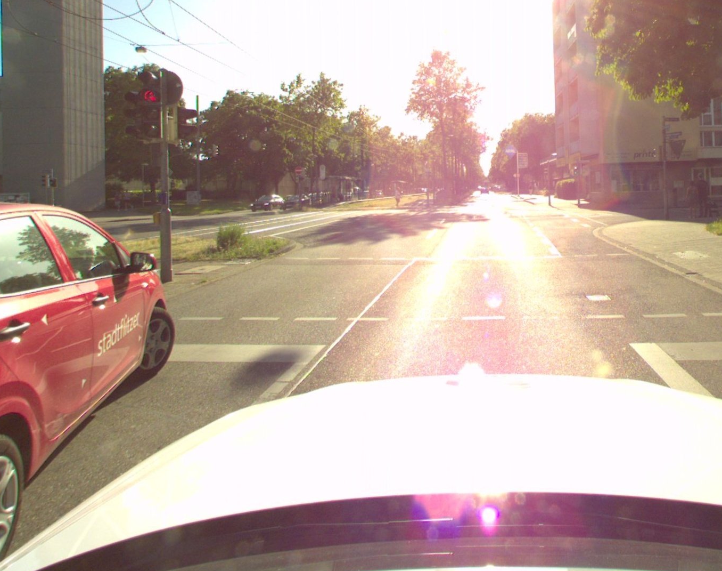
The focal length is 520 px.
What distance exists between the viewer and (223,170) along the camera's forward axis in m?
82.1

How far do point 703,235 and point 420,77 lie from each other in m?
37.6

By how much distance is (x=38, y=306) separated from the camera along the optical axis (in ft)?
9.41

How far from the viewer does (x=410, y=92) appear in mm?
45838

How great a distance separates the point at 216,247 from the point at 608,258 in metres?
9.49

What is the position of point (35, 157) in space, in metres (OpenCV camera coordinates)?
(-26.51, -11.10, 49.93)

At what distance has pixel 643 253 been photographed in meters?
9.92

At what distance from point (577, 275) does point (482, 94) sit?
4219 centimetres

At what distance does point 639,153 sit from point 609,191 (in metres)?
3.64

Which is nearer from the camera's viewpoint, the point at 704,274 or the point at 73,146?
the point at 704,274

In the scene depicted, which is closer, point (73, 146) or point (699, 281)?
point (699, 281)

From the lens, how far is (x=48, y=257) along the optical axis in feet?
10.6

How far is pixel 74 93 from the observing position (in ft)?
164

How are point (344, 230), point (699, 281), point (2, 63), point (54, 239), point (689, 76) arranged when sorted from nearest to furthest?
point (54, 239), point (699, 281), point (689, 76), point (344, 230), point (2, 63)

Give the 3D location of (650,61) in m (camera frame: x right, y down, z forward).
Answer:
(6.67, -4.99, 10.19)

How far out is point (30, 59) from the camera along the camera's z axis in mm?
48580

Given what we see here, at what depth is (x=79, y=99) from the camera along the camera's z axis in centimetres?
5068

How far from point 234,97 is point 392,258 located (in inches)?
3102

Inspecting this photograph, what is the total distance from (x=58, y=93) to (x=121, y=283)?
53.0m

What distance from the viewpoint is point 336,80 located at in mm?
47763

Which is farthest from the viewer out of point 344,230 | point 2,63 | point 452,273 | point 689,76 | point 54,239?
point 2,63

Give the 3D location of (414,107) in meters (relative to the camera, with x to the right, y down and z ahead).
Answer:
(5.03, -16.34, 47.12)
